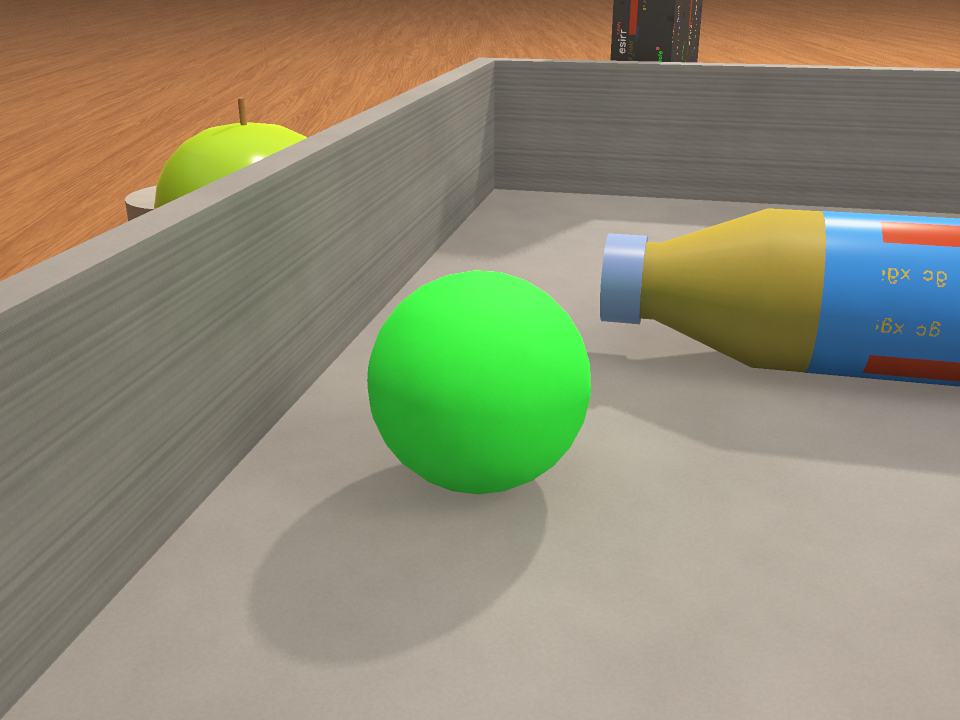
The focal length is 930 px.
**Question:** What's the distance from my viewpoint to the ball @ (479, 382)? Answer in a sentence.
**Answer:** Its depth is about 0.211 meters.

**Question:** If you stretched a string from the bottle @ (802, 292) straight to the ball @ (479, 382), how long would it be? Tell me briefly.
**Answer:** Straight line: 0.122 meters.

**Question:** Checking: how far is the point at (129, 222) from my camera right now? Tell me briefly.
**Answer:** 0.216 meters or so.

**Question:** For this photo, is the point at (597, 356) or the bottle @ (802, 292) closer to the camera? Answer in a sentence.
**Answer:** That would be the bottle @ (802, 292).

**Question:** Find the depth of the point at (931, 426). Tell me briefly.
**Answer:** 0.276 meters or so.

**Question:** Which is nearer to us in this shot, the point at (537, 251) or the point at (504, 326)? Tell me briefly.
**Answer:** The point at (504, 326), by the look of it.

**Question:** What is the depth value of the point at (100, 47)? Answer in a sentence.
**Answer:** It's 1.342 meters away.

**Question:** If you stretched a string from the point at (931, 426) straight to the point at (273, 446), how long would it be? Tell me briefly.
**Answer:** About 0.193 meters apart.

